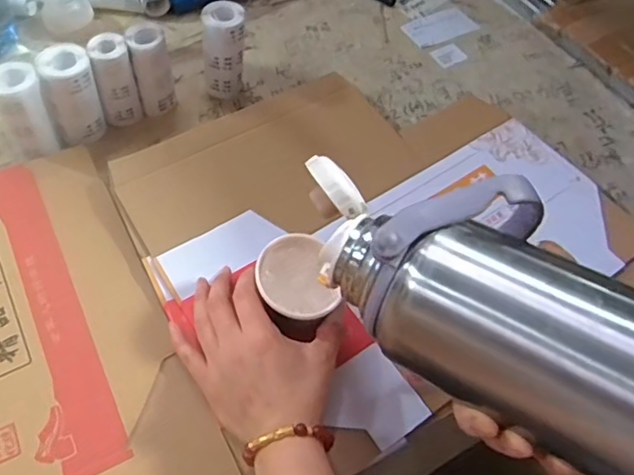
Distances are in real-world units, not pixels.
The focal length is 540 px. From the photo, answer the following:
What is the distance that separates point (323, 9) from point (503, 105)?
0.854ft

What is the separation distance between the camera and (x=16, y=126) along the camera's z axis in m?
0.477

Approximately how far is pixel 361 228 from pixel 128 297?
0.227m

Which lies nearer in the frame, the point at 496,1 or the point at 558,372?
the point at 558,372

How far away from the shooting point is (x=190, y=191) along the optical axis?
513mm

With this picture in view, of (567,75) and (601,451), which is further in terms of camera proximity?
(567,75)

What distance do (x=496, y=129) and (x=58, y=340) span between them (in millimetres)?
498

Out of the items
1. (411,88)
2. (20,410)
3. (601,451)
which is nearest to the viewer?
(601,451)

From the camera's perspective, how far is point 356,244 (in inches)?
13.93

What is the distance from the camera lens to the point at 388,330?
331mm

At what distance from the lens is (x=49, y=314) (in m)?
0.439

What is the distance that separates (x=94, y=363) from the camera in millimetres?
428

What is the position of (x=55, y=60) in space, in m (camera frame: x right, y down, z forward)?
(-0.252, -0.171, 0.479)

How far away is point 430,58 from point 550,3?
0.677 feet

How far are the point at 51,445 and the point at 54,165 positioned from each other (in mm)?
265

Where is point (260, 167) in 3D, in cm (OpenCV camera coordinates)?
(-6.1, -7.2, 55.4)

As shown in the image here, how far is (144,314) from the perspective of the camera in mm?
457

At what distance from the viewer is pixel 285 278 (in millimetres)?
455

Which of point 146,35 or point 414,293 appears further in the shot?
point 146,35

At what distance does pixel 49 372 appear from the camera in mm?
417

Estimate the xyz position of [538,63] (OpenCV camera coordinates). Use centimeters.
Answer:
(27.5, -22.6, 73.8)

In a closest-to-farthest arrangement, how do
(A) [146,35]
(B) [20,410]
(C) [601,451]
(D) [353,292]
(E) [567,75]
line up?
1. (C) [601,451]
2. (D) [353,292]
3. (B) [20,410]
4. (A) [146,35]
5. (E) [567,75]

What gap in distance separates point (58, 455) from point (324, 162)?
0.950 feet
